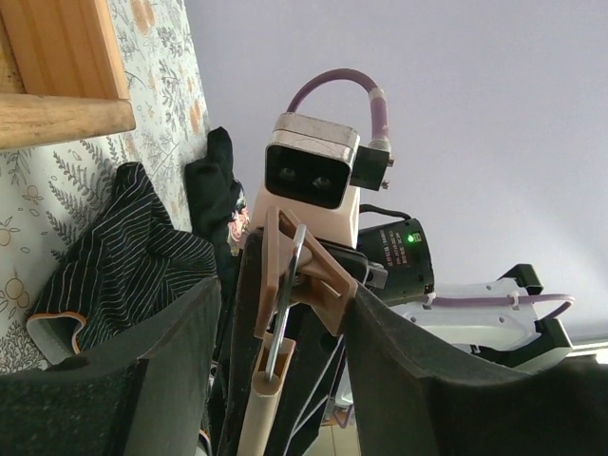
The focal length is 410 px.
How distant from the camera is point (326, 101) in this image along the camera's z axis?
2.461 feet

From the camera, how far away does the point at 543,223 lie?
868 mm

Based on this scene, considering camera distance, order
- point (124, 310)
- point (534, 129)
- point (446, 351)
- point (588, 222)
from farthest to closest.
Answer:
1. point (588, 222)
2. point (534, 129)
3. point (124, 310)
4. point (446, 351)

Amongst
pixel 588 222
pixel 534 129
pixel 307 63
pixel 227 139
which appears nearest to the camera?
pixel 227 139

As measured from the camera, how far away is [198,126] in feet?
1.963

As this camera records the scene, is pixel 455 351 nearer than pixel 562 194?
Yes

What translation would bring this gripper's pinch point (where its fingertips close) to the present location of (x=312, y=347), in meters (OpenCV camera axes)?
(0.012, 0.034, 0.039)

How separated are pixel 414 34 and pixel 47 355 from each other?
0.738m

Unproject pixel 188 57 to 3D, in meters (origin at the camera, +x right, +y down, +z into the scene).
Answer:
(-0.175, -0.257, 0.608)

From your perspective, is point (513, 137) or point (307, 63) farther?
point (513, 137)

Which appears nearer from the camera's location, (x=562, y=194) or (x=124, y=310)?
(x=124, y=310)

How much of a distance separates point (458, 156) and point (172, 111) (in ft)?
1.835

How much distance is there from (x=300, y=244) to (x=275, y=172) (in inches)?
3.19

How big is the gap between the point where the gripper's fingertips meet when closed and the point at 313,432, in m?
0.108

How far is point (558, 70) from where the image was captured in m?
0.761

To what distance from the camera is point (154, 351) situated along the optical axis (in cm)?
7.9

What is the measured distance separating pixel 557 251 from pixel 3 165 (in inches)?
38.87

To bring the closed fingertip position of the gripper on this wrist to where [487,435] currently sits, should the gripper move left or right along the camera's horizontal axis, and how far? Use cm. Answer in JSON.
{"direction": "right", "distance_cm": 3.1}

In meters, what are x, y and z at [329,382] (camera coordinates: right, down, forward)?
(0.013, 0.082, 0.216)

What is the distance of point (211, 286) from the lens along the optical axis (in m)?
0.131

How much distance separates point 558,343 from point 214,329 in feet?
1.251

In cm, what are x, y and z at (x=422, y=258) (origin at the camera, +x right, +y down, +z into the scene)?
(8.0, 2.1, 28.3)

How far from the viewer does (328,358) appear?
0.187 metres

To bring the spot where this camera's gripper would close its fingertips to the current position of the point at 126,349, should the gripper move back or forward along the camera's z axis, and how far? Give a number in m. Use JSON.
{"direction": "back", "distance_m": 0.069}

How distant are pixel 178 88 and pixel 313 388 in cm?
45.9

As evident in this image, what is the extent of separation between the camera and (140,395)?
67 mm

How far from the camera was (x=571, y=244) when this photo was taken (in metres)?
0.890
